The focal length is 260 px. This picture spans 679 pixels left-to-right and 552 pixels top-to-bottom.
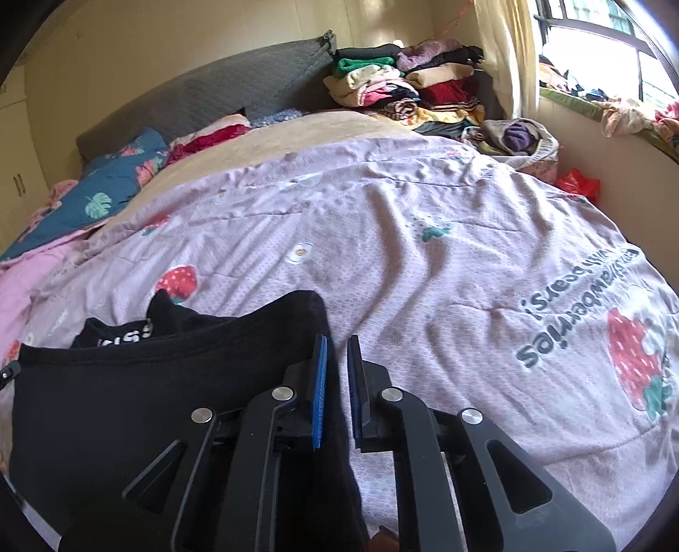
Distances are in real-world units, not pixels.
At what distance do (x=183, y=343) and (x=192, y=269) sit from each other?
13.7cm

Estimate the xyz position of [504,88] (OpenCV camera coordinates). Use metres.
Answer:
(0.965, -1.096, 0.960)

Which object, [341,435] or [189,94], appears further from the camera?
[189,94]

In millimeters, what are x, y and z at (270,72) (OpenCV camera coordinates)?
(-457, -1400, 1315)

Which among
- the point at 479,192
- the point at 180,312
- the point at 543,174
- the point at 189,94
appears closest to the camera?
the point at 180,312

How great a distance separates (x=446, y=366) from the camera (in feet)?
0.47

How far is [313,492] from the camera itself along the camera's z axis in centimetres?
8.2

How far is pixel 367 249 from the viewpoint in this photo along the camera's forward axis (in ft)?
0.80

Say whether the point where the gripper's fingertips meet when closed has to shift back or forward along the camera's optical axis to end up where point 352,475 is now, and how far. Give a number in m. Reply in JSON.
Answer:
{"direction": "back", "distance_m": 0.035}

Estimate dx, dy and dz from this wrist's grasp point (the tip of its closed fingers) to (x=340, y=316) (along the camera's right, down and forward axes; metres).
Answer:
(0.001, -0.009, 0.060)

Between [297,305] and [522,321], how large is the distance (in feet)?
0.52

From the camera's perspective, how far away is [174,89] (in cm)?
119.3

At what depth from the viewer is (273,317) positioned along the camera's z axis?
0.511ft

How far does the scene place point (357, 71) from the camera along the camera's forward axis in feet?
3.60

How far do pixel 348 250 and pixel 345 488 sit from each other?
200mm

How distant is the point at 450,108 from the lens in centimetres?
117.2

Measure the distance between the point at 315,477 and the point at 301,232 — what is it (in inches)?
9.67

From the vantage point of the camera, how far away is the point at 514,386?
11.9 cm

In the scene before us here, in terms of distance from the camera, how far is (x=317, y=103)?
4.894ft

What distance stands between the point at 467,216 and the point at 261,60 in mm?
1862

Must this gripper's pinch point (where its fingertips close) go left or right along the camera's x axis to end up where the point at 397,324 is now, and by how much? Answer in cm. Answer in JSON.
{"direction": "right", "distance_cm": 4.0}

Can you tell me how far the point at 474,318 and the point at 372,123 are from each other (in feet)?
2.85

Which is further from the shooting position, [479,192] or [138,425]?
[479,192]

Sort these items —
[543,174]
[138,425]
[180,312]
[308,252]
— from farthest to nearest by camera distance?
[543,174], [308,252], [180,312], [138,425]

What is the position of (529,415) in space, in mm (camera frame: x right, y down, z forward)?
(108, 77, 101)

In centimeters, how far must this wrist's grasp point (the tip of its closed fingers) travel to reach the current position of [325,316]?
3.5

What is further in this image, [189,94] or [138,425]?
[189,94]
